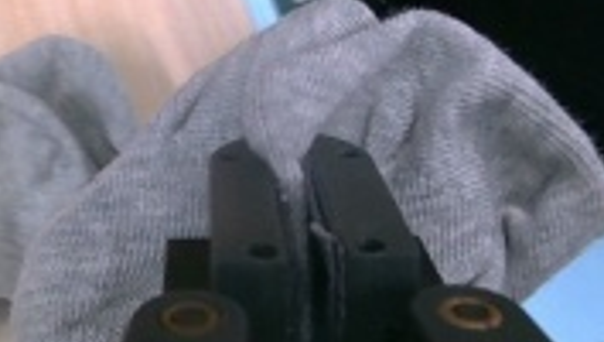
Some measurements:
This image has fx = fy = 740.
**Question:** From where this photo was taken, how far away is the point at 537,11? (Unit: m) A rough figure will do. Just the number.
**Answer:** 0.24

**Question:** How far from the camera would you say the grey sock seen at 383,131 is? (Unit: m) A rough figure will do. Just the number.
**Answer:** 0.13

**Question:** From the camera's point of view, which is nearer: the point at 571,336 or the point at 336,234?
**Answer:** point at 336,234

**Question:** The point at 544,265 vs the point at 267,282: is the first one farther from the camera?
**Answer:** yep

